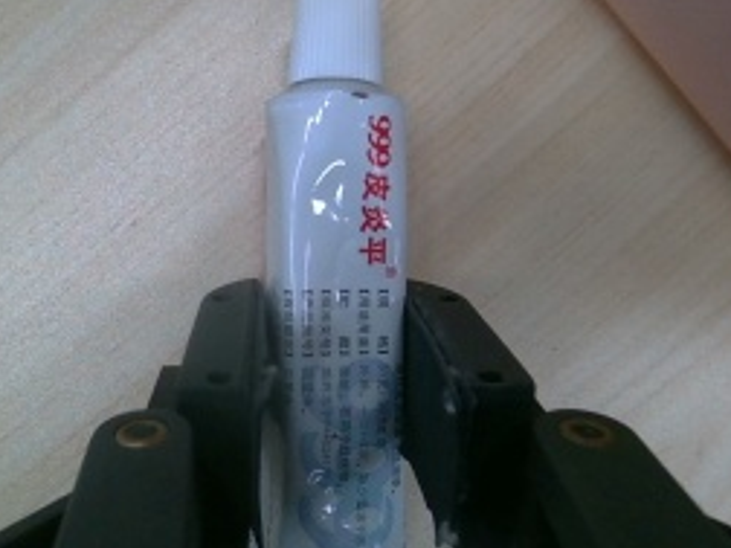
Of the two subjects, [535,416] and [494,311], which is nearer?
[535,416]

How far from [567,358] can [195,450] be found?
77 mm

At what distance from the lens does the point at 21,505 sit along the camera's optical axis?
0.333 feet

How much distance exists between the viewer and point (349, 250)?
0.086 m

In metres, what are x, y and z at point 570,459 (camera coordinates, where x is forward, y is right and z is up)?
(0.068, 0.021, -0.019)

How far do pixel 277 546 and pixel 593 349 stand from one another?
2.73 inches

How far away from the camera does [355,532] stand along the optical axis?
0.086 m

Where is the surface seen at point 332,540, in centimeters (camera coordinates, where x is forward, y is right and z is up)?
(8.6, -0.5, -3.7)

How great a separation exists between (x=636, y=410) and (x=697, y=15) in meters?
0.068

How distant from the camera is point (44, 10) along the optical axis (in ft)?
0.333

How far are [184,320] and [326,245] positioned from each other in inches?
1.43

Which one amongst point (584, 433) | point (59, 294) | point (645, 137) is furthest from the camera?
point (645, 137)

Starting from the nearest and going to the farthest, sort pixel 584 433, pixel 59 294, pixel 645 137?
1. pixel 584 433
2. pixel 59 294
3. pixel 645 137

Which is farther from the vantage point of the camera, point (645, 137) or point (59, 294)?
point (645, 137)

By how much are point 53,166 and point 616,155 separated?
3.96 inches

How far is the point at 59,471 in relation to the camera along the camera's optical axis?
0.103m

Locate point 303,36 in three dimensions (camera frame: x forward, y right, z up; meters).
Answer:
(0.090, -0.009, 0.034)

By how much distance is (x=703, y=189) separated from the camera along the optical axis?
126 millimetres

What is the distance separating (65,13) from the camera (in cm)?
10.2

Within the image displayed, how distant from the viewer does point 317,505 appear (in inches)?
3.37

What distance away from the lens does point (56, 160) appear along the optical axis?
10.2 centimetres

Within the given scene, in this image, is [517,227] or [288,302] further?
[517,227]

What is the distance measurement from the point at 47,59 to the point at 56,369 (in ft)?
0.176
